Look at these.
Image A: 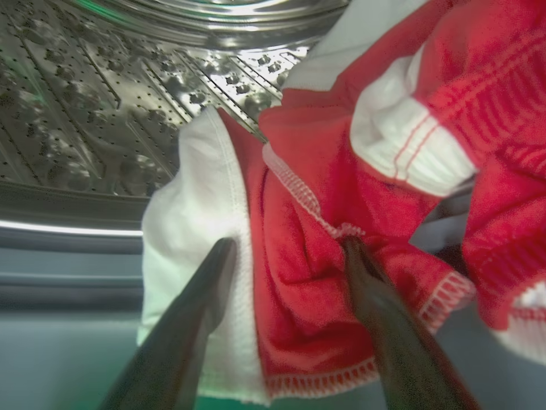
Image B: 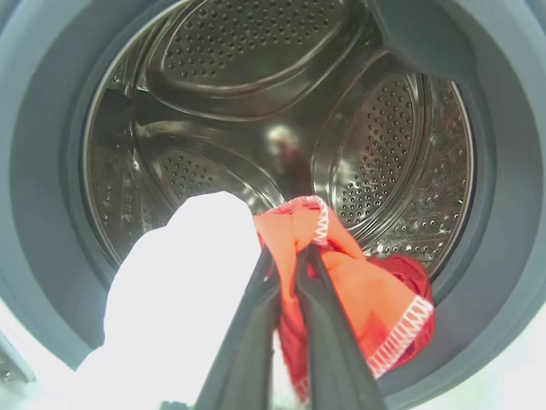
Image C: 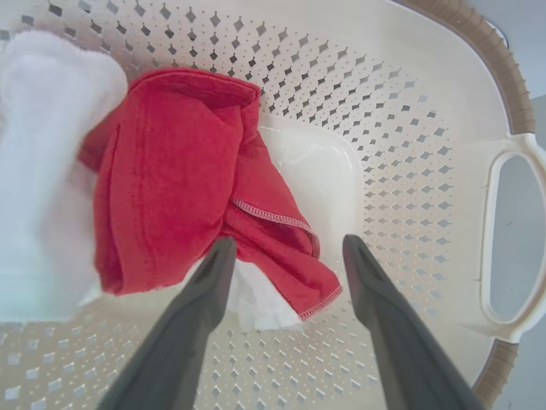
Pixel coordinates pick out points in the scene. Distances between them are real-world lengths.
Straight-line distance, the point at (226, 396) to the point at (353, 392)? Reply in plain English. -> The Euclidean distance from the point at (226, 396) to the point at (353, 392) measures 81 millimetres.
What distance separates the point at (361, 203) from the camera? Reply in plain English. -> Seen from the camera, the point at (361, 203) lies at a depth of 230 millimetres.
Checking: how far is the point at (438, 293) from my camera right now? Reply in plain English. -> From the viewpoint of this photo, the point at (438, 293) is 168 millimetres away.
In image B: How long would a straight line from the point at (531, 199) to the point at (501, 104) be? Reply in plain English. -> The estimated distance from the point at (501, 104) to the point at (531, 199) is 53 millimetres.
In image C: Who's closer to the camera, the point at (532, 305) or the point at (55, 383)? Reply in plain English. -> Comparing the point at (532, 305) with the point at (55, 383), the nearer to the camera is the point at (532, 305).
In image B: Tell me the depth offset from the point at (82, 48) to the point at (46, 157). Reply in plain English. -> Seen from the camera, the point at (46, 157) lies further off than the point at (82, 48) by about 28 millimetres.
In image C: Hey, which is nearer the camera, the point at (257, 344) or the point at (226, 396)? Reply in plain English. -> From the camera's viewpoint, the closer of the point at (257, 344) and the point at (226, 396) is the point at (226, 396).
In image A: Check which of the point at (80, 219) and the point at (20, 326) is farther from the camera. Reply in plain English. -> Of the point at (80, 219) and the point at (20, 326), the one sitting further away is the point at (80, 219).
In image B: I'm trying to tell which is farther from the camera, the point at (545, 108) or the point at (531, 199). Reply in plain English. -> Looking at the point at (545, 108) and the point at (531, 199), the one further back is the point at (531, 199).
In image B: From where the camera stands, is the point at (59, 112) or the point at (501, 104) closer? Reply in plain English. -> Comparing the point at (59, 112) and the point at (501, 104), the smaller distance from the camera belongs to the point at (501, 104).
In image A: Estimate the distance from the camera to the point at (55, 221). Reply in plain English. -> The z-distance from the camera to the point at (55, 221) is 129 millimetres.
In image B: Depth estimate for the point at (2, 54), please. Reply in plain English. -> Looking through the camera, the point at (2, 54) is about 100 millimetres away.
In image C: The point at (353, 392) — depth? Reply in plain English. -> The photo places the point at (353, 392) at a depth of 173 millimetres.
